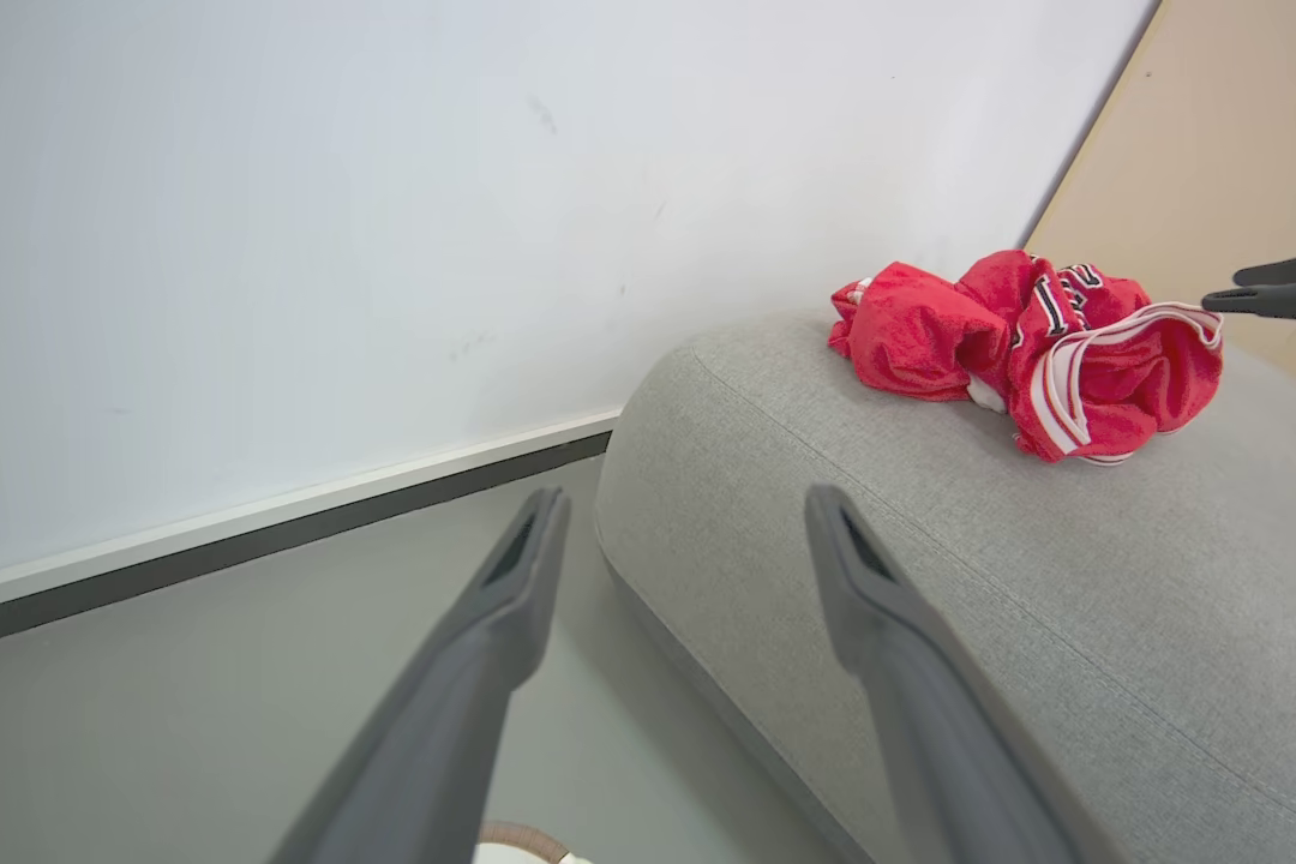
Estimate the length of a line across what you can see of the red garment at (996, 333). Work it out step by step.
Actual span ≈ 24.4 cm
Endpoints: (862, 280), (1196, 413)
Span in pixels = sqrt((1196 - 862)^2 + (413 - 280)^2) = 360 px
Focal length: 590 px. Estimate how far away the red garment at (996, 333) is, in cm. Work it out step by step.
Depth = focal length * actual span / span in pixels = 590 * 24.4 / 360 = 40.0 cm
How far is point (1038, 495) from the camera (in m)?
0.377
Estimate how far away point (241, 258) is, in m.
0.438
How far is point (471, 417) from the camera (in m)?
0.680
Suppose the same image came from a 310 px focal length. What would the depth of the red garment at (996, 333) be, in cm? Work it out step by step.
Depth = focal length * actual span / span in pixels = 310 * 24.4 / 360 = 21.0 cm
